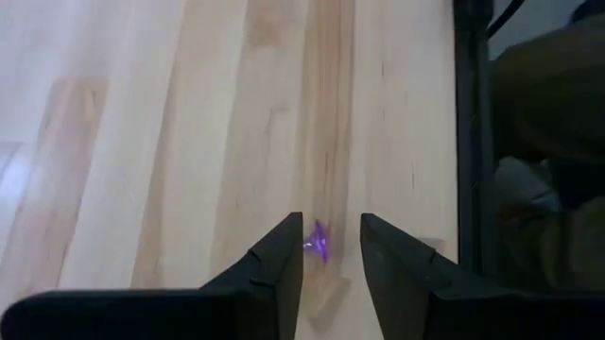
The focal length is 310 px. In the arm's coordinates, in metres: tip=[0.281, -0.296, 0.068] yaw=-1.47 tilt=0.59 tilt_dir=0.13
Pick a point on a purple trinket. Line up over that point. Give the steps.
Purple trinket: at (317, 242)
Going straight down, the gripper lands at: (325, 234)
Error right in the image ≈ -0.005 m
Error up in the image ≈ -0.004 m
Image right, in the arm's axes = (cos(yaw), sin(yaw)) = (cos(-1.47), sin(-1.47)) = (0.101, -0.995)
Image up, in the arm's axes = (-sin(yaw), cos(yaw)) = (0.995, 0.101)
Move = error right * image right + error up * image up = -0.005 * (0.101, -0.995) + (-0.004) * (0.995, 0.101) = (-0.004, 0.005) m
Goal = tip + move = (0.281, -0.296) + (-0.004, 0.005) = (0.277, -0.291) m
Length of the move = sqrt((-0.004)^2 + 0.005^2) = 0.006 m
Lined up before the move (within 0.02 m)? 0.006 < 0.02, so yes
